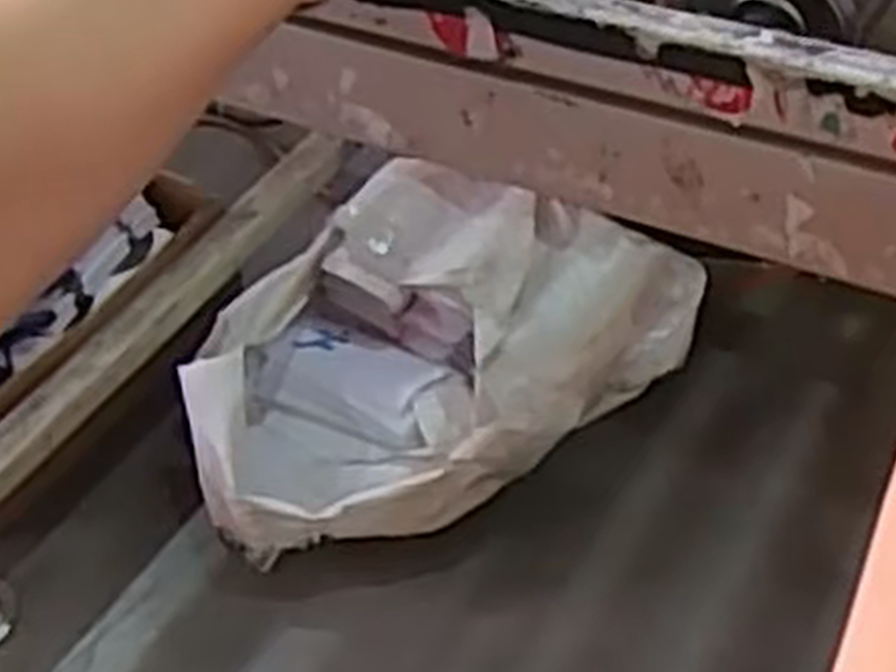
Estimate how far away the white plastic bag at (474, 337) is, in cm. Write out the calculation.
Edges: (214, 530), (643, 234)
True span ≈ 45.1 cm
Span in the image = √((643 − 214)² + (530 − 234)²) = 521 px
Focal length ≈ 1400 px
Depth = focal length × true span ÷ span in the image = 1400 × 45.1 ÷ 521 = 121.2 cm
